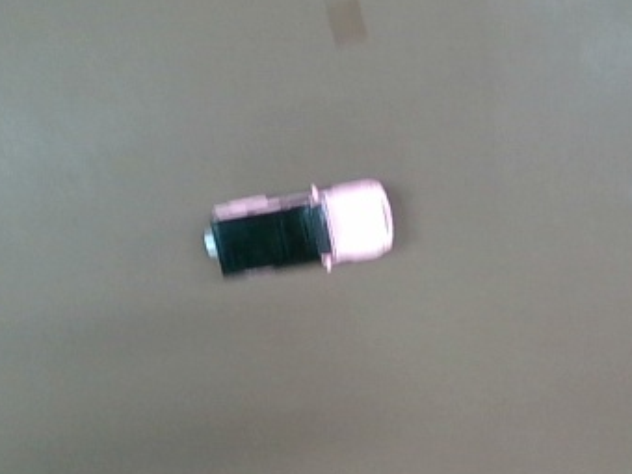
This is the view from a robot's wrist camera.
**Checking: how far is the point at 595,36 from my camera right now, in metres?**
0.503 m

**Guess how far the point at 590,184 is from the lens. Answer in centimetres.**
51.6 cm

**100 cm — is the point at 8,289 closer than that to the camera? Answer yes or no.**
yes

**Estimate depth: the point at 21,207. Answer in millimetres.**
579 mm

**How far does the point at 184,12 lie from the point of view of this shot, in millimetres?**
543 mm

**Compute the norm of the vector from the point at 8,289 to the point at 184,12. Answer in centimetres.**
24.9 cm

